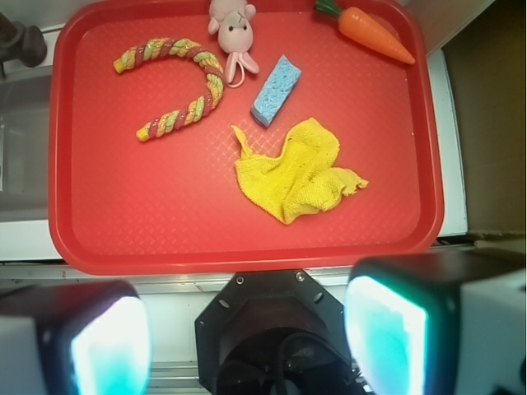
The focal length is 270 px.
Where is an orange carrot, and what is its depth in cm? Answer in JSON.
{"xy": [375, 34], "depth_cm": 27.6}
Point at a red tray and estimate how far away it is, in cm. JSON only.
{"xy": [165, 239], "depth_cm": 28.1}
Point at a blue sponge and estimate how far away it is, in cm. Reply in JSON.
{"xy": [276, 88], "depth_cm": 27.1}
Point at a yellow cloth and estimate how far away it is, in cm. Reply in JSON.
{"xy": [301, 169], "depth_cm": 27.6}
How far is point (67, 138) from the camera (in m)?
0.283
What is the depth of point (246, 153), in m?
0.273
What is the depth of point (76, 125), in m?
0.286
